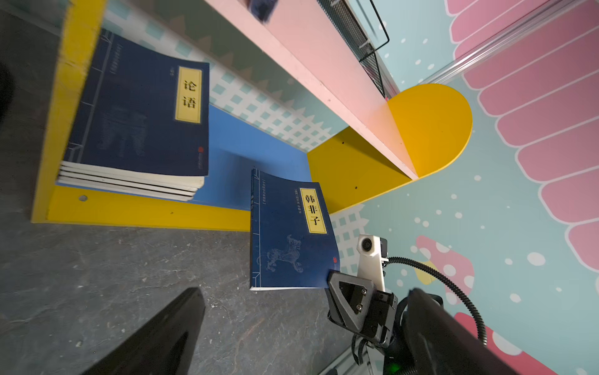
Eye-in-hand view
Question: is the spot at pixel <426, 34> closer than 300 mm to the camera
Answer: no

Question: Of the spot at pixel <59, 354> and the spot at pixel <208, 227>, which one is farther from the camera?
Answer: the spot at pixel <208, 227>

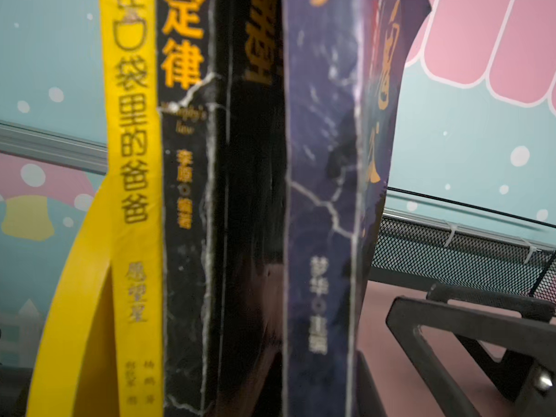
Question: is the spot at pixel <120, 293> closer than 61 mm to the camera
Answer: no

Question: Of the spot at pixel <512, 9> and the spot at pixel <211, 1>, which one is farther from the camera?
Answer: the spot at pixel <512, 9>

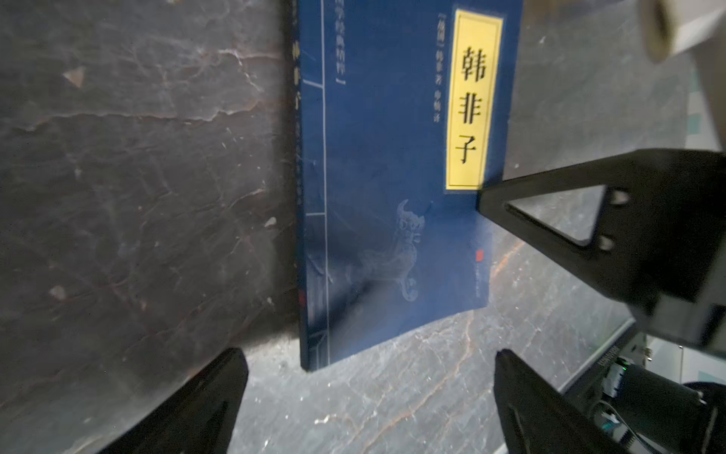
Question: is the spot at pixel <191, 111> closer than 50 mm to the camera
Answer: no

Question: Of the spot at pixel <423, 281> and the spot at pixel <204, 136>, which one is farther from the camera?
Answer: the spot at pixel <423, 281>

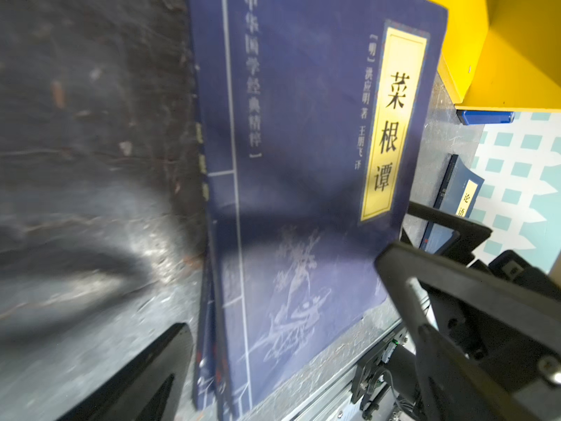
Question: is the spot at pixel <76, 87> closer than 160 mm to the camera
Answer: yes

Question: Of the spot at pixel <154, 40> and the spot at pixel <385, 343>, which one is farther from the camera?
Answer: the spot at pixel <385, 343>

